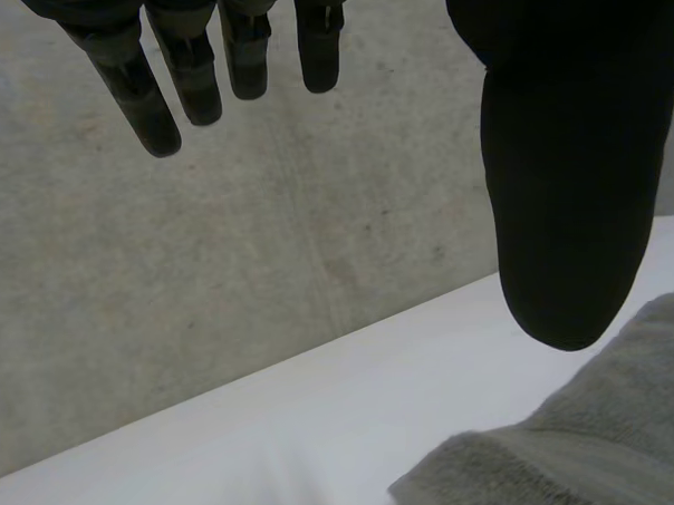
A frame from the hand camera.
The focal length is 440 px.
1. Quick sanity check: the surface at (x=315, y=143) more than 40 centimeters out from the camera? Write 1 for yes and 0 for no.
1
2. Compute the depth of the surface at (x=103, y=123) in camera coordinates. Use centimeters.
Approximately 59.2 centimeters
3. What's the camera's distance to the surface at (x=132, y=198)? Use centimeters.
Approximately 60.5 centimeters
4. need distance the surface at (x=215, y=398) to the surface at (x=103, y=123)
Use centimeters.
Approximately 40.9 centimeters
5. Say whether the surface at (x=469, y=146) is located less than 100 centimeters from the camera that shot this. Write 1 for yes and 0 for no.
1
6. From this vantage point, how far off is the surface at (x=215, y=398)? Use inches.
Approximately 23.7 inches
